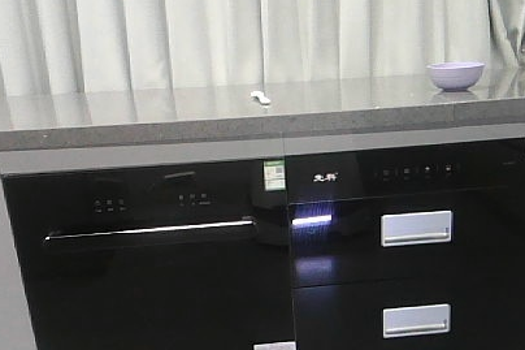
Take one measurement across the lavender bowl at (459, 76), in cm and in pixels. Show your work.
True size: about 11.8 cm
Edges: (430, 76), (480, 76)
Size in pixels = 480 - 430 = 50 px
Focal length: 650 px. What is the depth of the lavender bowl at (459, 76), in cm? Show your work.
Depth = focal length * true size / size in pixels = 650 * 11.8 / 50 = 153.4 cm
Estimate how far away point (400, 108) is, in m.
1.365
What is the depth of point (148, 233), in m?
1.391
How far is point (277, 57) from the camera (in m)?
1.885
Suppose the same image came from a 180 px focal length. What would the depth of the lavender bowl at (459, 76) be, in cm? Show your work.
Depth = focal length * true size / size in pixels = 180 * 11.8 / 50 = 42.5 cm
